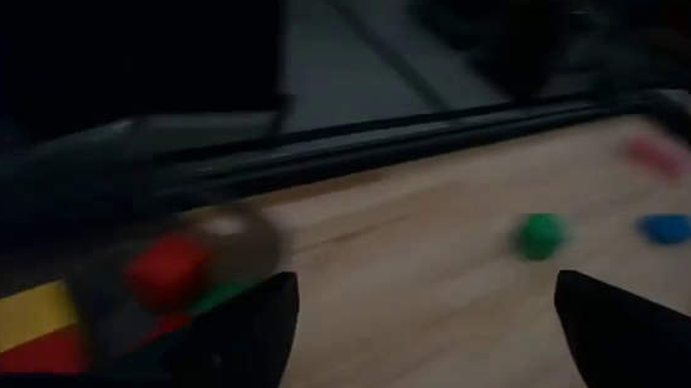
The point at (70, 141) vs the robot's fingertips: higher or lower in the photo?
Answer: Higher
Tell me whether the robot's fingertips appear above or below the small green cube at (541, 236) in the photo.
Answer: Below
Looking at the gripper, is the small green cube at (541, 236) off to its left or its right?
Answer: Right
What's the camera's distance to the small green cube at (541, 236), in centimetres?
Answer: 33.9 centimeters
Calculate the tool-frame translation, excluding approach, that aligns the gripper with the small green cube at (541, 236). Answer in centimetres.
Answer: Right 11.4 centimeters, down 7.2 centimeters
